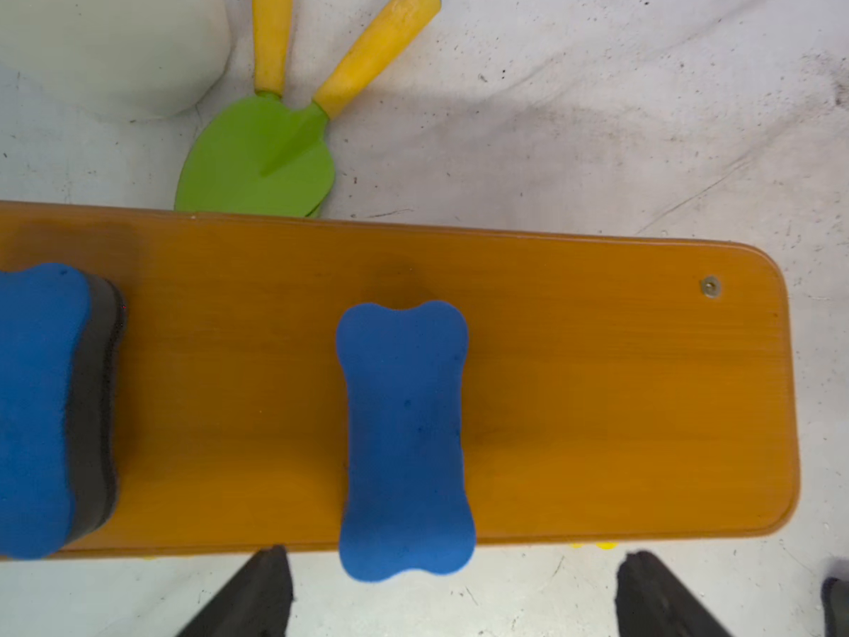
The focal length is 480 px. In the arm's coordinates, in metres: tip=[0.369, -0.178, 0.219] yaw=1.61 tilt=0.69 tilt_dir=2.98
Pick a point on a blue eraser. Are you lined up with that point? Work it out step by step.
Blue eraser: pixel (408, 524)
Going straight down, the gripper lands at: (439, 534)
Offset right in the image ≈ -0.009 m
Offset up in the image ≈ 0.003 m
Image right, in the arm's axes = (cos(yaw), sin(yaw)) = (cos(1.61), sin(1.61)) = (-0.039, 0.999)
Image up, in the arm's axes = (-sin(yaw), cos(yaw)) = (-0.999, -0.039)
Move = offset right × image right + offset up × image up = -0.009 × (-0.039, 0.999) + 0.003 × (-0.999, -0.039) = (-0.003, -0.009) m
Goal = tip + move = (0.369, -0.178) + (-0.003, -0.009) = (0.366, -0.187) m
Length of the move = √((-0.003)² + (-0.009)²) = 0.009 m
Lined up (within 0.02 m)? 0.009 < 0.02, so yes
